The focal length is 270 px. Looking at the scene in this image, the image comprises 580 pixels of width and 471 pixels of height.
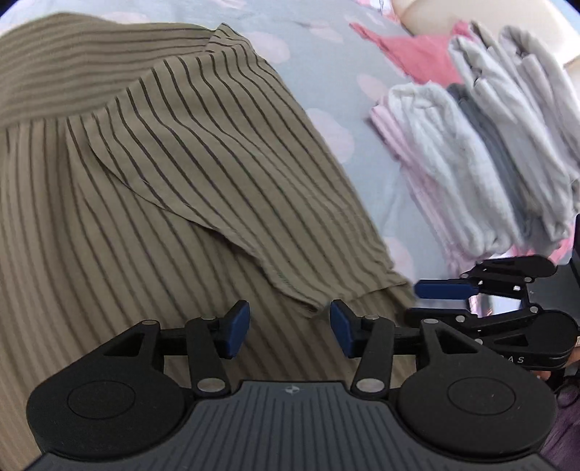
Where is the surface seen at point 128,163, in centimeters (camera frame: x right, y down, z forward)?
(-9.9, -4.7, 13.8)

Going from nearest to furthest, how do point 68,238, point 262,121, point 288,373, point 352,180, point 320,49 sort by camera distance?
point 68,238 → point 288,373 → point 262,121 → point 352,180 → point 320,49

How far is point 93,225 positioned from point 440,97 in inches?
12.06

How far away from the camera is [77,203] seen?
120 millimetres

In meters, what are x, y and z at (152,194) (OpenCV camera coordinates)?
(-0.081, -0.027, 0.141)

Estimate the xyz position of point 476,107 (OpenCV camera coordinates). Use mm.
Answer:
(181, -132, 194)

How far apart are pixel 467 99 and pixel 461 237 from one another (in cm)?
14.5

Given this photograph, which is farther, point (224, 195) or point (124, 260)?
point (224, 195)

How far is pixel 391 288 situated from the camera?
0.187 metres

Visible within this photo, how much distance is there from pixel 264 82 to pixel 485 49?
0.208 metres

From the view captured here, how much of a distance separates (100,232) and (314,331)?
0.139m

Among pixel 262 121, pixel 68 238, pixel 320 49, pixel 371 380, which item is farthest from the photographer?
pixel 320 49

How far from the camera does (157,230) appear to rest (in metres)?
0.138

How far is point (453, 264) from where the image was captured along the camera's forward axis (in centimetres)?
26.4

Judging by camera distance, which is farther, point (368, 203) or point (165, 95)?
point (368, 203)

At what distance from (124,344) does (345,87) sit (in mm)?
327

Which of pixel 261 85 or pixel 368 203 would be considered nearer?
pixel 261 85

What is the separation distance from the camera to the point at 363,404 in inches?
2.08

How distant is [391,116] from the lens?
0.259m

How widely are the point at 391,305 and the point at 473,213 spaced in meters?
0.139

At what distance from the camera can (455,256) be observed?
0.260 m

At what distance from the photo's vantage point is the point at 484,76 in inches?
6.42

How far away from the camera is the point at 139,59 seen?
0.165 meters
